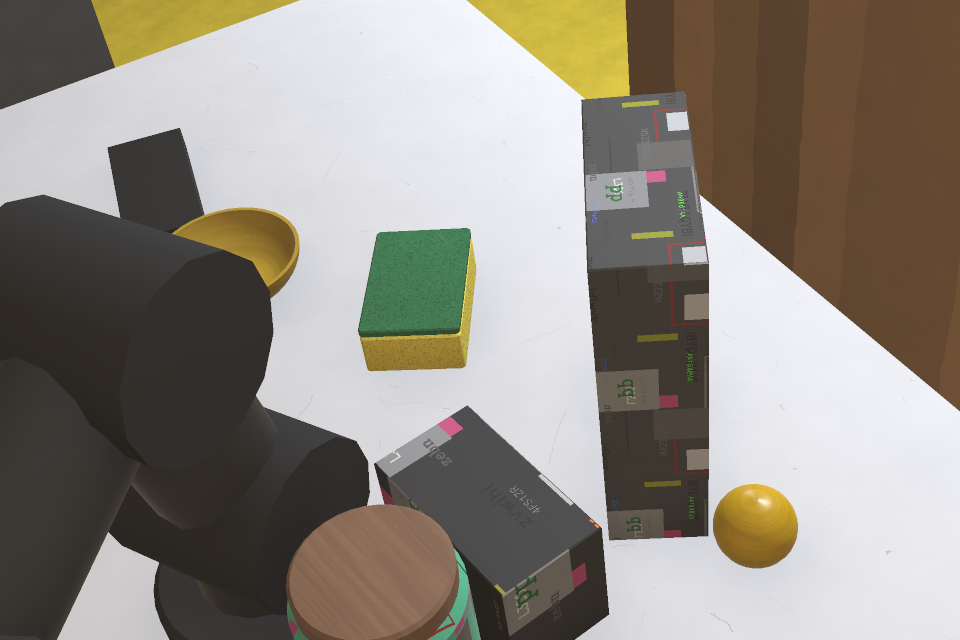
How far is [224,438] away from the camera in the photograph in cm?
59.6

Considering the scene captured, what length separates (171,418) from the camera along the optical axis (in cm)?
55.8

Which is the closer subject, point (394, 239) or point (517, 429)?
point (517, 429)

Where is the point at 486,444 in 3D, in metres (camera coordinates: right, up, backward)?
(0.004, -0.070, -0.740)

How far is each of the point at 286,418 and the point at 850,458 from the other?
1.145 feet

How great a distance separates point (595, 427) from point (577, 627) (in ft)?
0.520

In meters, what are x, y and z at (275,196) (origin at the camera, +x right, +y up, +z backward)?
(-0.167, 0.101, -1.073)

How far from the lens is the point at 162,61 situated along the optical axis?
1.253m

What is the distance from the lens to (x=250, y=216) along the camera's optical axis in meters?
1.011

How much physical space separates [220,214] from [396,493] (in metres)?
0.365

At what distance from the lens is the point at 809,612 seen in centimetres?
72.9

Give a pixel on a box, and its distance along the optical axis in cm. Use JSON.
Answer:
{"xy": [503, 530], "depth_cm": 69.4}

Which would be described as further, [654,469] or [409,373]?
[409,373]

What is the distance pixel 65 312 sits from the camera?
1.765ft

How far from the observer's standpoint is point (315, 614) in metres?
0.606

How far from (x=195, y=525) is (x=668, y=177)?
301mm

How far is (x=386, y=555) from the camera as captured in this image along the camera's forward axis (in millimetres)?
626

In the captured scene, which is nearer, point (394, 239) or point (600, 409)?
point (600, 409)
